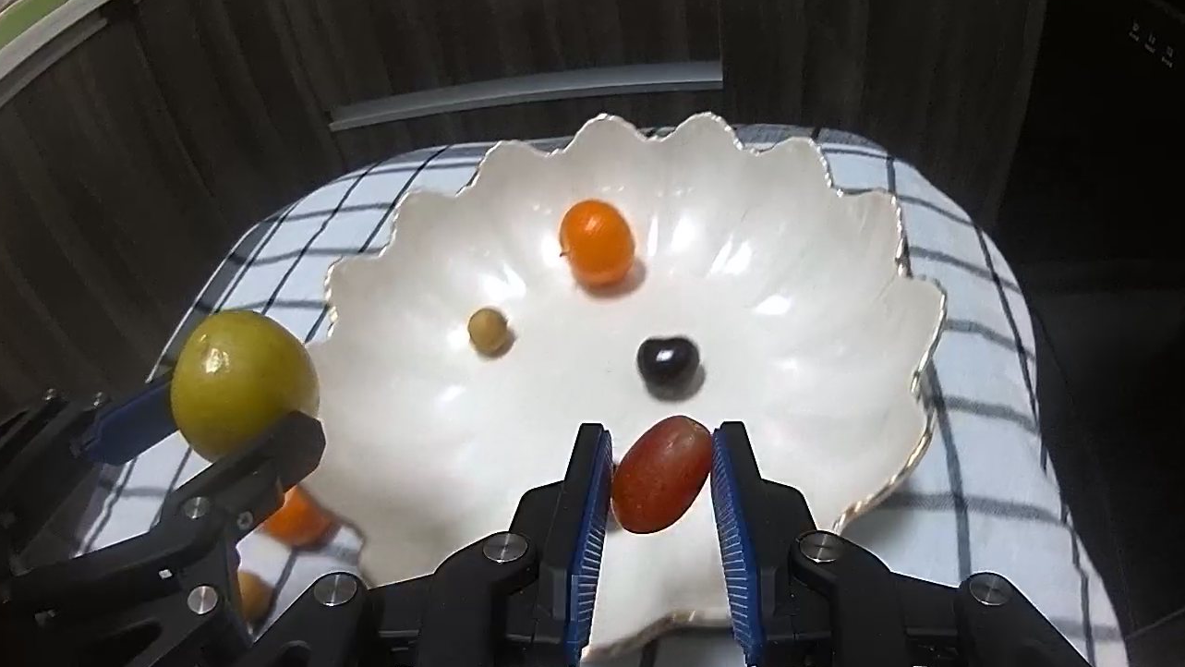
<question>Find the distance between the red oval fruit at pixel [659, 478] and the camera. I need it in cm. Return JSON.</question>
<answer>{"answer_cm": 10.7}</answer>
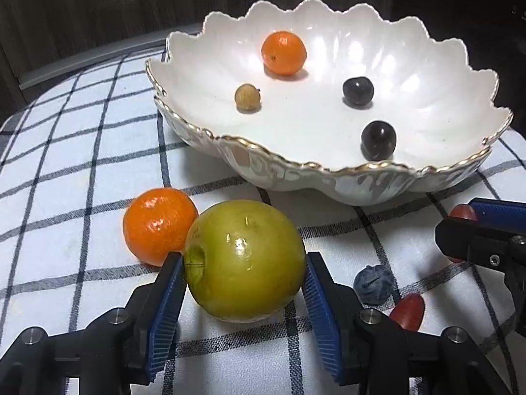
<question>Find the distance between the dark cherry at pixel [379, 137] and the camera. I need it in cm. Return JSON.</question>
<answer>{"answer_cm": 19.3}</answer>
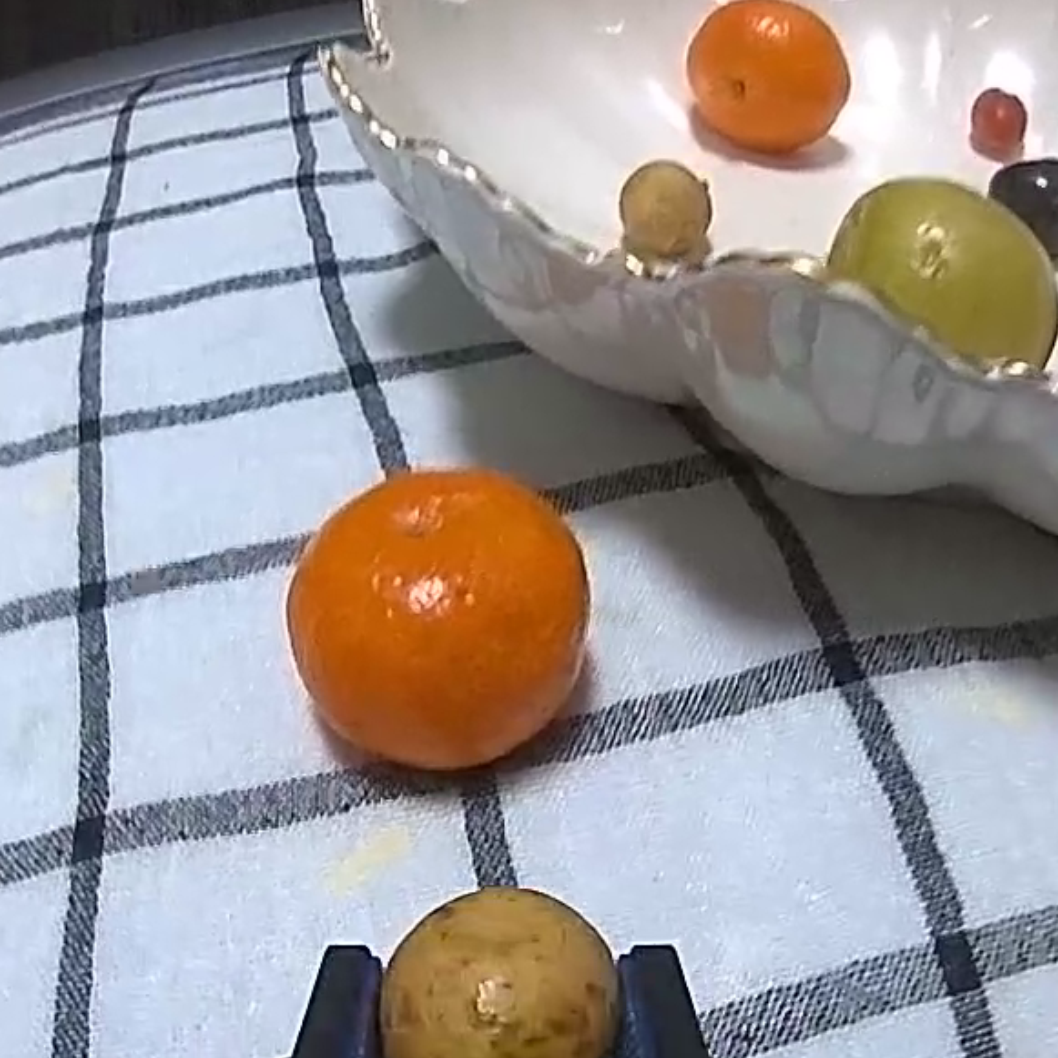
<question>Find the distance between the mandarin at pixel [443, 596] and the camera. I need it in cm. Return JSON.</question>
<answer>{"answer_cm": 14.9}</answer>
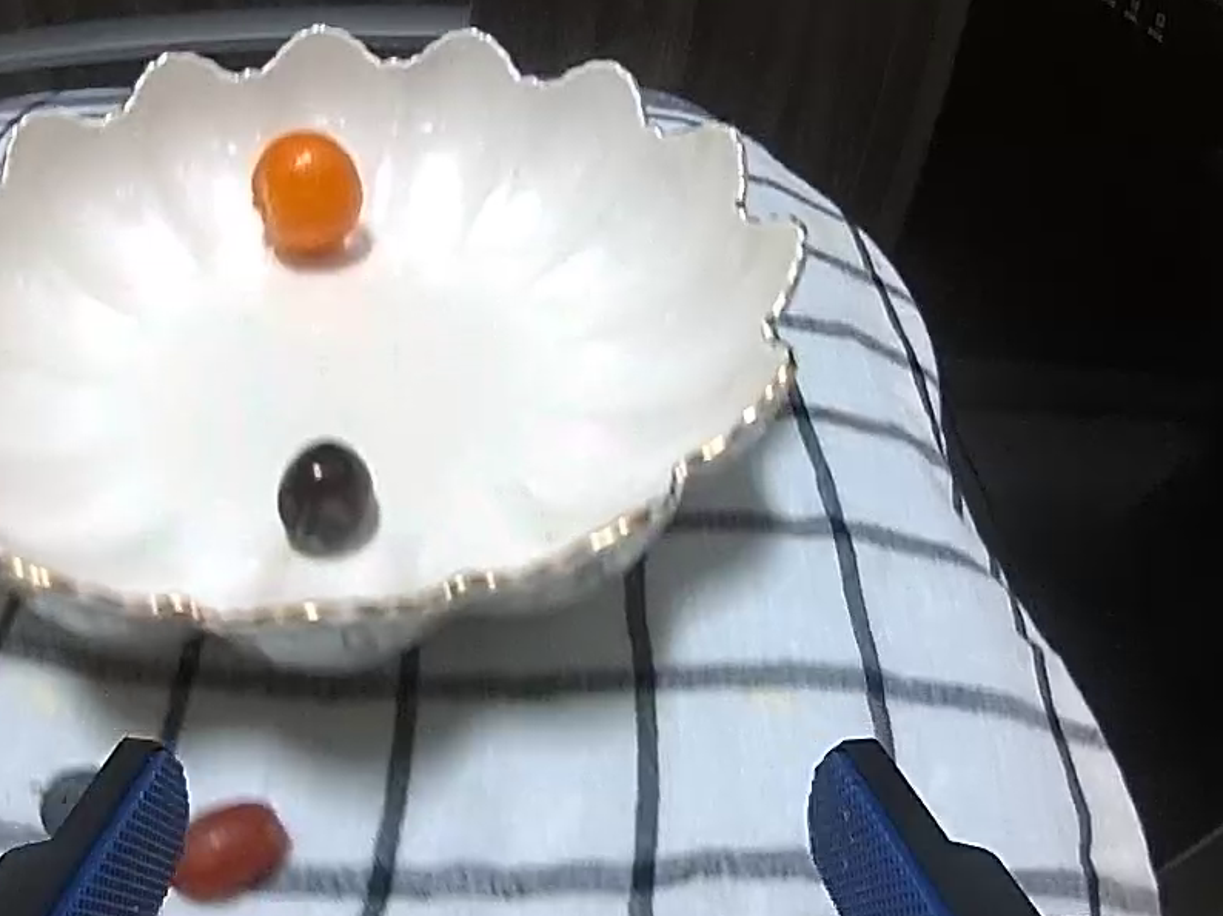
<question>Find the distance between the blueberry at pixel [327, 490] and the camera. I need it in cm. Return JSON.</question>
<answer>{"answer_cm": 24.7}</answer>
